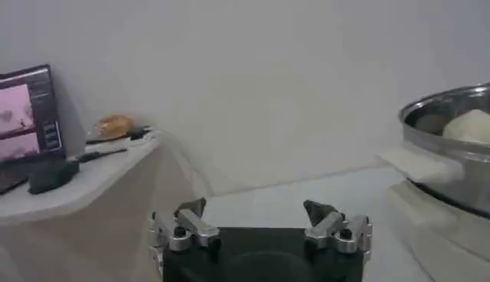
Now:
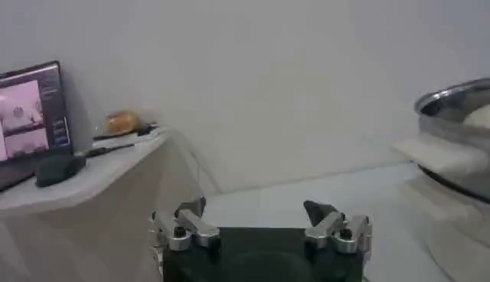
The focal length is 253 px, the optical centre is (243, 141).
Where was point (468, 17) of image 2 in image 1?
[450, 25]
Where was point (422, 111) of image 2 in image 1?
[405, 120]
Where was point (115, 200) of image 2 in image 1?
[108, 203]
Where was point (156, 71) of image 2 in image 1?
[148, 75]
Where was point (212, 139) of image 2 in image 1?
[205, 142]
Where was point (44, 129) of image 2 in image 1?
[34, 134]
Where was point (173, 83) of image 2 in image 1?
[165, 86]
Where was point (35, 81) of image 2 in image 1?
[25, 85]
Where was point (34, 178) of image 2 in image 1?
[27, 185]
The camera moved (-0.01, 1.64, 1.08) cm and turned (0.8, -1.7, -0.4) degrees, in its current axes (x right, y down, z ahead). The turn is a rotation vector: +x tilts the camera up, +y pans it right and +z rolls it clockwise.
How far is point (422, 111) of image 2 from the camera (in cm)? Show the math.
In image 1: (405, 120)
Lens distortion: small
Without the rotation = (405, 120) rotated by (-0.8, 1.7, 0.4) degrees = (416, 124)
Parallax in y = 124 - 111 = 13 px
Pixels from centre = 124 - 141 = -17 px
Depth = (focal length * move down - pixels from centre * move ahead) / parallax = (253 * 1.64 - (-17) * 1.08) / 13 = (414.92 - (-18.36)) / 13 = 433.28 / 13 = 33.3 cm
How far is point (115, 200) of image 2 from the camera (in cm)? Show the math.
In image 1: (108, 203)
Lens distortion: small
Without the rotation = (108, 203) rotated by (-0.8, 1.7, 0.4) degrees = (117, 205)
Parallax in y = 205 - 200 = 5 px, too small to triangulate
Estimated depth ~ 78.4 cm
